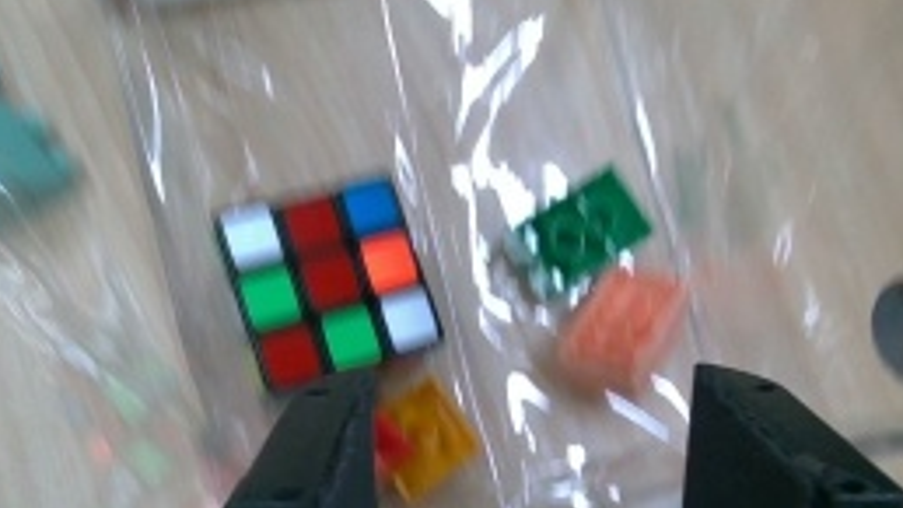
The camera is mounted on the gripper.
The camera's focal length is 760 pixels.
<question>Determine whether the salmon brick is wider than 70 mm.
(A) Yes (B) No</question>
<answer>(B) No</answer>
<question>i need the depth for the salmon brick
(A) 416 mm (B) 203 mm (C) 596 mm (D) 290 mm</question>
<answer>(D) 290 mm</answer>
<question>Check the length of the salmon brick.
(A) 6 mm (B) 55 mm (C) 12 mm (D) 26 mm</question>
<answer>(B) 55 mm</answer>
